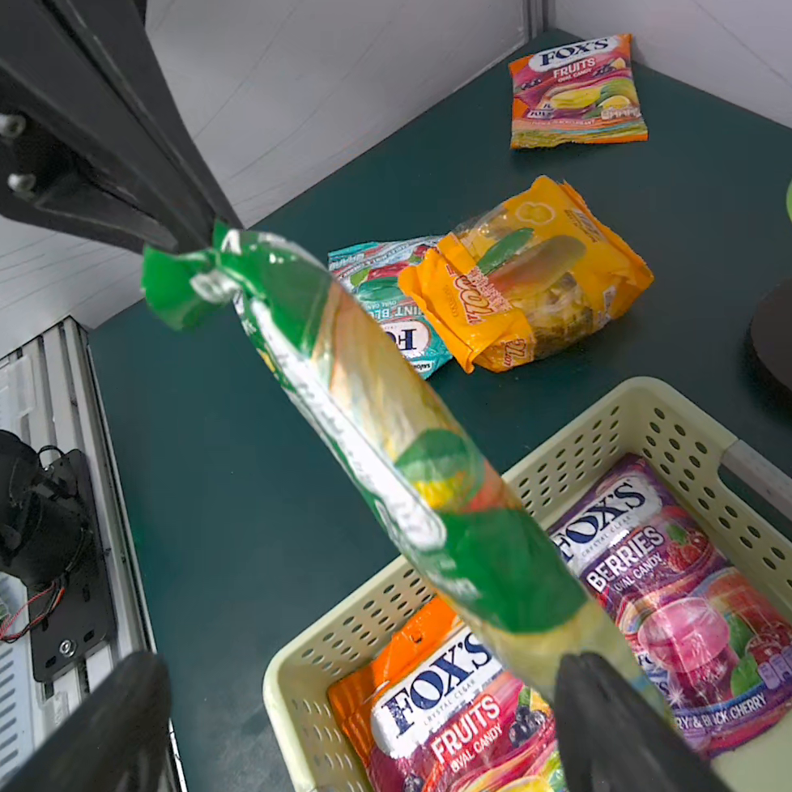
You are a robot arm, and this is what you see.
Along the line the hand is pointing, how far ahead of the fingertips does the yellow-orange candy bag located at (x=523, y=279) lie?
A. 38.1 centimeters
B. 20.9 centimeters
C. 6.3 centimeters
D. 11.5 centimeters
A
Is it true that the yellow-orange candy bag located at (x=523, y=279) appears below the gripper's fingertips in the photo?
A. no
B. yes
A
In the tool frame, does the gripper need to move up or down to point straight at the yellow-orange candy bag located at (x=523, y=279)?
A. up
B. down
B
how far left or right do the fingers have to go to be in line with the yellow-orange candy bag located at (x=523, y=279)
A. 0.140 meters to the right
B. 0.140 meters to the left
A
